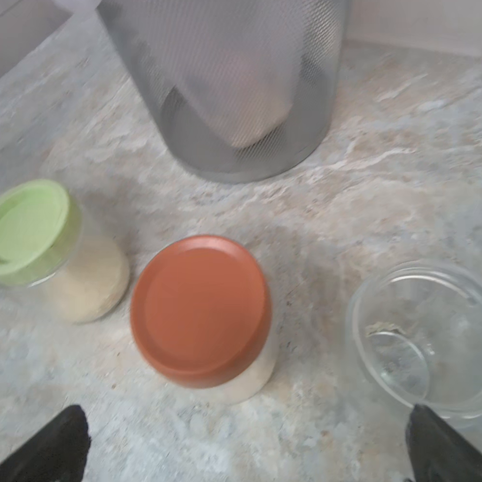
Question: What's the minimum gripper opening that fits around the red lid at (202,301)?
[1] 12.2 cm
[2] 18.6 cm
[3] 8.0 cm
Answer: [3]

Question: Which sits in front relative to the camera, the red lid at (202,301) or the fitted lid at (26,229)?
[1] the fitted lid
[2] the red lid
Answer: [2]

